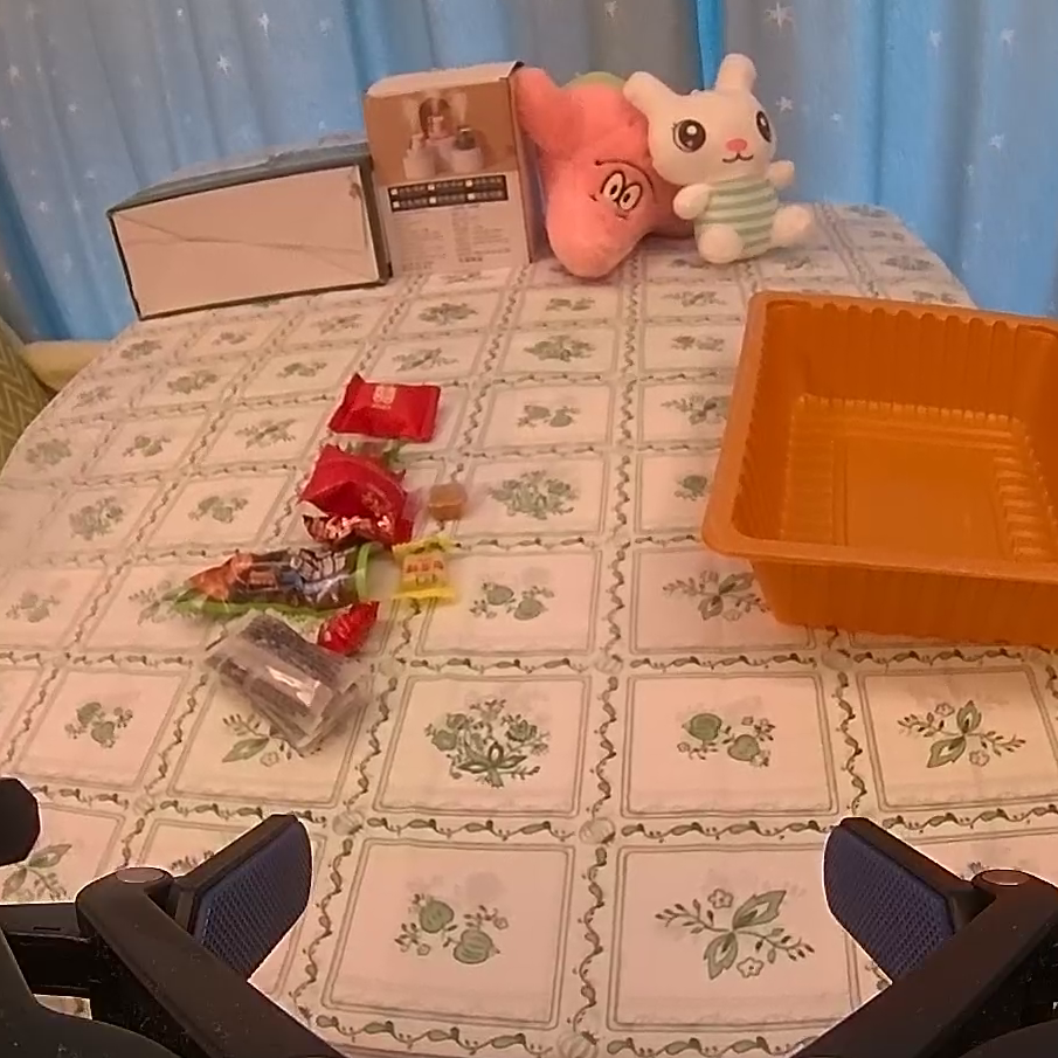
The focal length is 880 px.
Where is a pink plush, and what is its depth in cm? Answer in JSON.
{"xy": [600, 179], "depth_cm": 70.4}
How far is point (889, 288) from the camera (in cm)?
65.7
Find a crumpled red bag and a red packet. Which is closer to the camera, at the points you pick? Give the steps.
Crumpled red bag: at (357, 497), depth ~ 46.0 cm
Red packet: at (384, 409), depth ~ 54.4 cm
Comparison: 46.0 < 54.4
Closer to the camera: crumpled red bag
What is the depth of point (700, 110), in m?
0.651
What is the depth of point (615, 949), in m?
0.290
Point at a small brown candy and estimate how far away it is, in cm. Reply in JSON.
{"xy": [448, 500], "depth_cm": 48.2}
